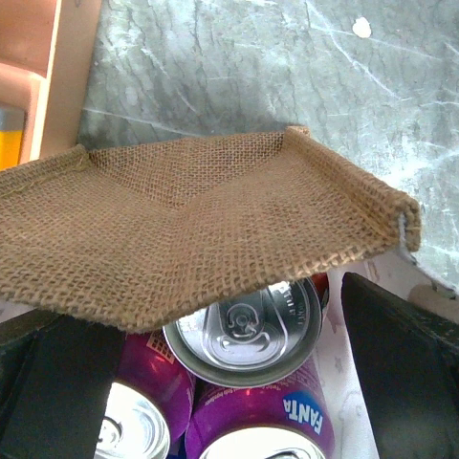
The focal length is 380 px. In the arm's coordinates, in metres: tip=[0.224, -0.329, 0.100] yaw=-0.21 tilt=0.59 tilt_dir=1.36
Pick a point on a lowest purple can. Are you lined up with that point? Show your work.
Lowest purple can: at (278, 420)
Spot straight below the gripper: (244, 279)
Error right in the picture ≈ 0.013 m
Error up in the picture ≈ -0.050 m
Picture right, in the arm's axes = (cos(yaw), sin(yaw)) = (cos(-0.21), sin(-0.21)) = (0.978, -0.208)
Picture up, in the arm's axes = (-sin(yaw), cos(yaw)) = (0.208, 0.978)
Move = error right * picture right + error up * picture up = 0.013 * (0.978, -0.208) + (-0.050) * (0.208, 0.978) = (0.002, -0.052) m
New position = tip + move = (0.224, -0.329) + (0.002, -0.052) = (0.226, -0.381) m
Distance to move = sqrt(0.002^2 + (-0.052)^2) = 0.052 m
Lined up (within 0.02 m)? 0.052 >= 0.02, so no
